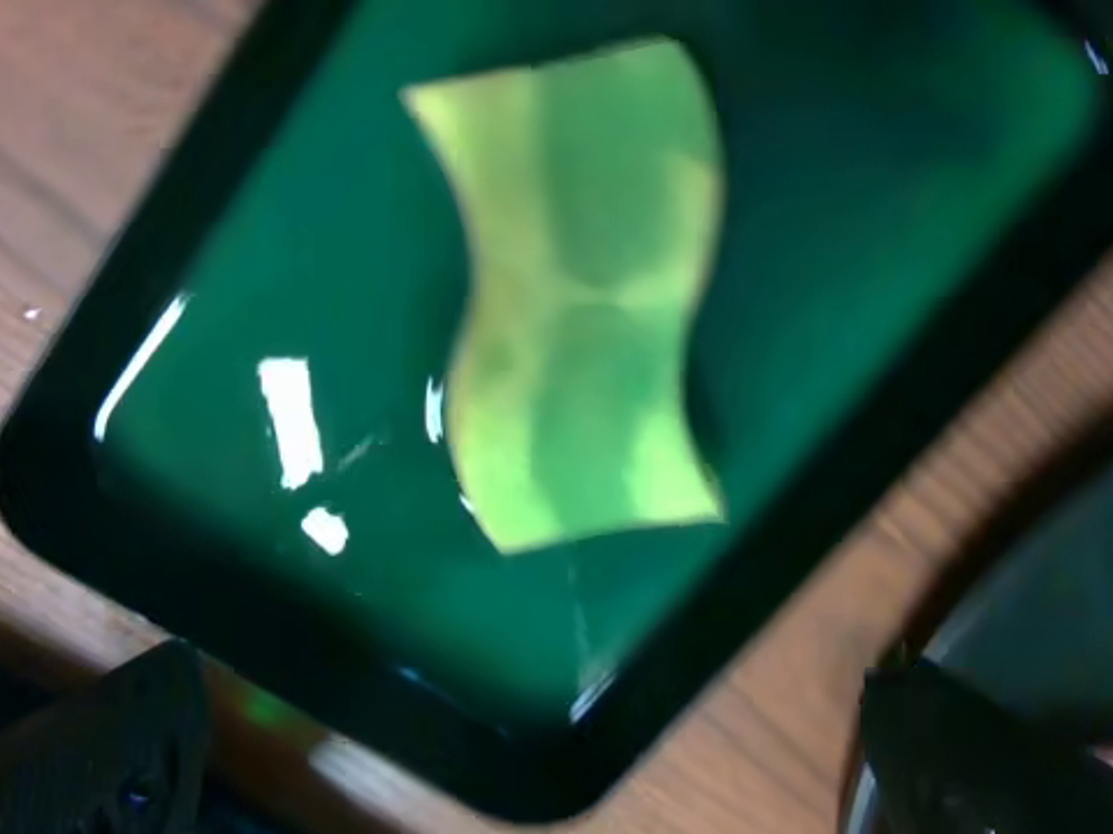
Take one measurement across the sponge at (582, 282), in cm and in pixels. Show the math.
Actual size ≈ 12.0 cm
Endpoints: (554, 62), (615, 530)
Apparent size = √((615 - 554)² + (530 - 62)²) = 472 px
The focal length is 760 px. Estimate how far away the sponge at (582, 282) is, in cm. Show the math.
Depth = focal length × actual size / apparent size = 760 × 12.0 / 472 = 19.3 cm
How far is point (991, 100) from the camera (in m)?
0.203
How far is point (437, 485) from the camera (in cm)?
22.8
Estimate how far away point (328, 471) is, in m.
0.226
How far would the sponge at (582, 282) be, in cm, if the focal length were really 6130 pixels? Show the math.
Depth = focal length × actual size / apparent size = 6130 × 12.0 / 472 = 155.8 cm
